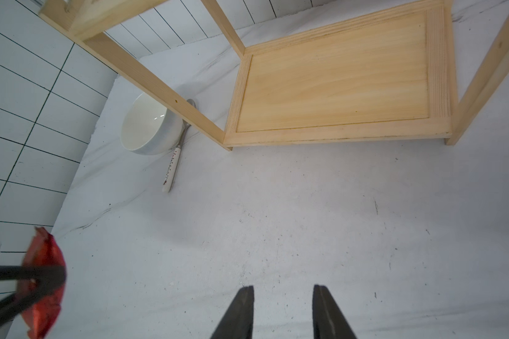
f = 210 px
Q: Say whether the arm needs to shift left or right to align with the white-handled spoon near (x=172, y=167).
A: left
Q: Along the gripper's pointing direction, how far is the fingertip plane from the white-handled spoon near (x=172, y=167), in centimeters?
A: 29.1
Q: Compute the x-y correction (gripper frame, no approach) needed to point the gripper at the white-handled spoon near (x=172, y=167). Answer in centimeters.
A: 21.0 to the left; 6.6 down
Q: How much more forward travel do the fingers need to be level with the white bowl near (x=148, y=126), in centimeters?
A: 34.5
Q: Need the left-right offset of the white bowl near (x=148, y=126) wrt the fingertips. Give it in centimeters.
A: 26.9 to the left
